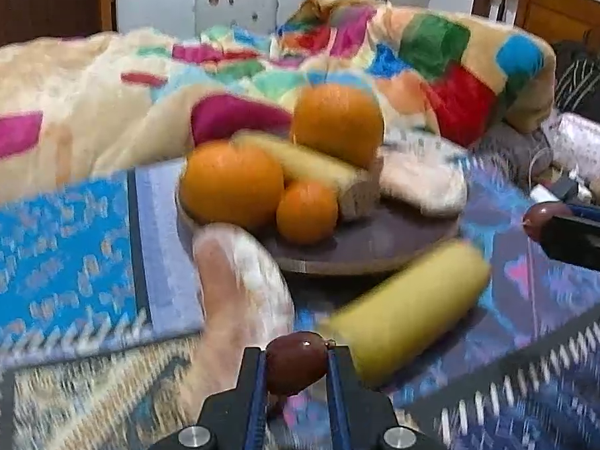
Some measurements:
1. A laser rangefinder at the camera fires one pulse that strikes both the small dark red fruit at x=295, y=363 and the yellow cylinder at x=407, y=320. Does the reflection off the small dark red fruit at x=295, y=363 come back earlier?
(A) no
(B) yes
B
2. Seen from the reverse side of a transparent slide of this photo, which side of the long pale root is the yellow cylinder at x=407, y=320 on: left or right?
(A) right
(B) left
B
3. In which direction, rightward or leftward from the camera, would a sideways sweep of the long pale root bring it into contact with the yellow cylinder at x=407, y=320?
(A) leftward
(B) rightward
B
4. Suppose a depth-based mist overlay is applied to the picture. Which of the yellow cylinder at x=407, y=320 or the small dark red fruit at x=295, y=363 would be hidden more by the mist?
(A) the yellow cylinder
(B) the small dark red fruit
A
